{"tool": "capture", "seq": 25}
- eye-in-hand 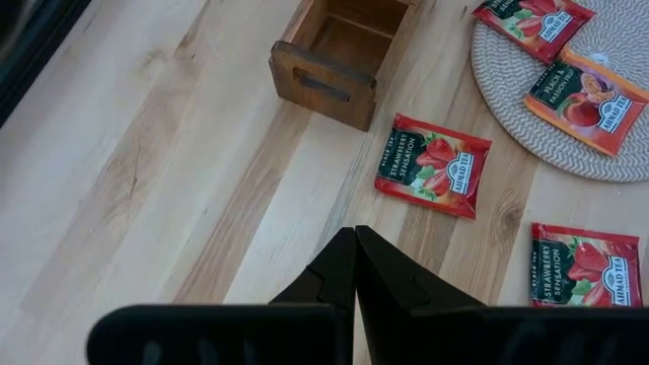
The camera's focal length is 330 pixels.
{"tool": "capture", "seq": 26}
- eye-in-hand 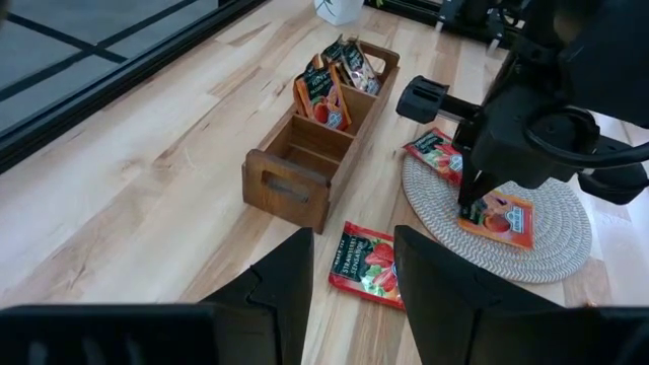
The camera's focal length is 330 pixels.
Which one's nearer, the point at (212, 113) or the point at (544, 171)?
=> the point at (544, 171)
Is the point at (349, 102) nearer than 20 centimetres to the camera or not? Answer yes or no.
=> no
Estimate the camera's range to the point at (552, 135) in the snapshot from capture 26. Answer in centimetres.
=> 20.1 centimetres
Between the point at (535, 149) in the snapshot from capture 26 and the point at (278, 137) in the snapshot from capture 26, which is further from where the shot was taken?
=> the point at (278, 137) in the snapshot from capture 26
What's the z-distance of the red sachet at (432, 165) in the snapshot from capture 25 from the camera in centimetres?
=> 24.3 centimetres
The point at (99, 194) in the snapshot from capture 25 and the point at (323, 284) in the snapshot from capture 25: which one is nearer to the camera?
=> the point at (323, 284) in the snapshot from capture 25
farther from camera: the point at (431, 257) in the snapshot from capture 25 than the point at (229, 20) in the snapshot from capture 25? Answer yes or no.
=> no
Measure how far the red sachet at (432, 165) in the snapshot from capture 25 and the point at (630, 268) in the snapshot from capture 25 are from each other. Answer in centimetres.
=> 15.1 centimetres
